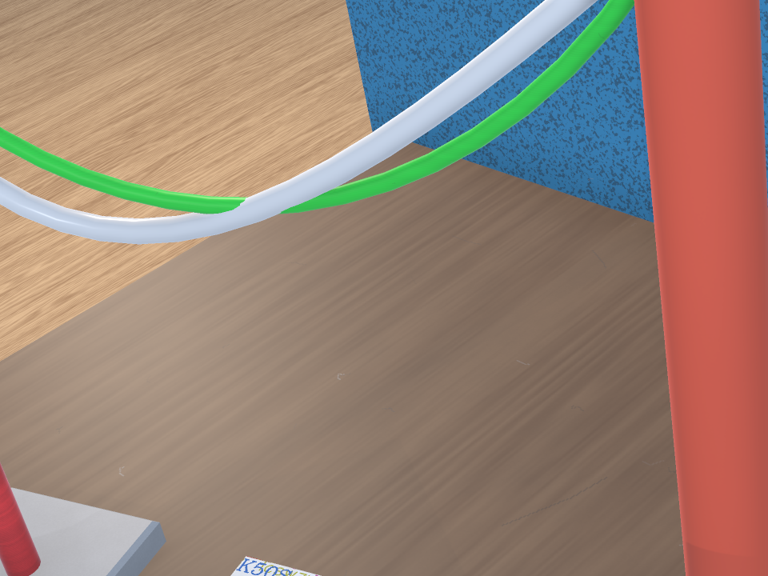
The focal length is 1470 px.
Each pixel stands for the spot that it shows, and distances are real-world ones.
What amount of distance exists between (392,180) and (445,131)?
480 mm

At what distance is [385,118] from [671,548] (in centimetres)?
41.1

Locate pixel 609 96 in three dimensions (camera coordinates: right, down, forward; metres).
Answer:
(0.116, -0.099, 0.754)

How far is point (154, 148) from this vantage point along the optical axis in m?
2.977

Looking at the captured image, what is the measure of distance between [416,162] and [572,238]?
0.397m

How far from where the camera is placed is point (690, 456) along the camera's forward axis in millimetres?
391

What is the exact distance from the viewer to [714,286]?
356 mm

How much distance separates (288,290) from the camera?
784mm

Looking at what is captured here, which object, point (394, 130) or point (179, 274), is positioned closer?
point (394, 130)

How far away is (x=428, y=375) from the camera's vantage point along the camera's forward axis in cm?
69.9

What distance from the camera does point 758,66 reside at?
33.1 cm

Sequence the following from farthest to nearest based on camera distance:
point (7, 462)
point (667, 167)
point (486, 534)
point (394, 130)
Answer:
point (7, 462) → point (486, 534) → point (394, 130) → point (667, 167)

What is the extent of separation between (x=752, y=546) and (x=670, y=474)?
21.0 centimetres

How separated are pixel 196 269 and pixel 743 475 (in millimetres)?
480

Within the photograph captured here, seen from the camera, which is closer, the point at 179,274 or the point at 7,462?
the point at 7,462

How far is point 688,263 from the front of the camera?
1.165ft

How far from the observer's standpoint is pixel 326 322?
2.469ft

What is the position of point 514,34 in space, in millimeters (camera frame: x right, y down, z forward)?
(31, -61, 354)

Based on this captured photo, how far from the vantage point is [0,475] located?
58.3 cm

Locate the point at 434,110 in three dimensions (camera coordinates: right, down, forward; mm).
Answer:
(13, -46, 376)

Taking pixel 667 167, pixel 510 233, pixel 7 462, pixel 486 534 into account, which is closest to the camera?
pixel 667 167

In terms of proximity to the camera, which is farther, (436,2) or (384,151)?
(436,2)

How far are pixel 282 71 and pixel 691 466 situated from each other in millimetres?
2856
